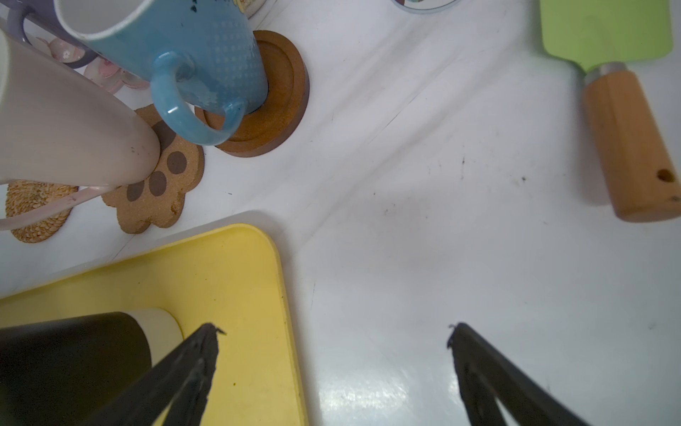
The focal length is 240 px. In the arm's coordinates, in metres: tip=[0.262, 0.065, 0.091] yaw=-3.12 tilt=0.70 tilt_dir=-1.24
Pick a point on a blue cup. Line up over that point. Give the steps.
Blue cup: at (185, 43)
Spot straight below the gripper: (357, 299)
Error right in the image ≈ -0.072 m
Error up in the image ≈ 0.131 m
Image right, in the arm's axes = (cos(yaw), sin(yaw)) = (cos(-3.12), sin(-3.12)) = (-1.000, -0.022)
Image up, in the arm's axes = (-sin(yaw), cos(yaw)) = (0.022, -1.000)
Move = error right × image right + error up × image up = -0.072 × (-1.000, -0.022) + 0.131 × (0.022, -1.000) = (0.075, -0.129) m
Goal = tip + move = (0.262, 0.065) + (0.075, -0.129) = (0.337, -0.064) m
Length of the move = √(0.075² + (-0.129)²) = 0.149 m
Lined up before moving (within 0.02 m)? 0.149 ≥ 0.02, so no
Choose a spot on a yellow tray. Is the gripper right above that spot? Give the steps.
Yellow tray: at (211, 277)
Spot straight below the gripper: (357, 299)
Error right in the image ≈ -0.121 m
Error up in the image ≈ 0.013 m
Image right, in the arm's axes = (cos(yaw), sin(yaw)) = (cos(-3.12), sin(-3.12)) = (-1.000, -0.022)
Image up, in the arm's axes = (-sin(yaw), cos(yaw)) = (0.022, -1.000)
Move = error right × image right + error up × image up = -0.121 × (-1.000, -0.022) + 0.013 × (0.022, -1.000) = (0.121, -0.010) m
Goal = tip + move = (0.262, 0.065) + (0.121, -0.010) = (0.383, 0.055) m
Length of the move = √(0.121² + (-0.010)²) = 0.121 m
Lined up (within 0.02 m)? 0.121 ≥ 0.02, so no
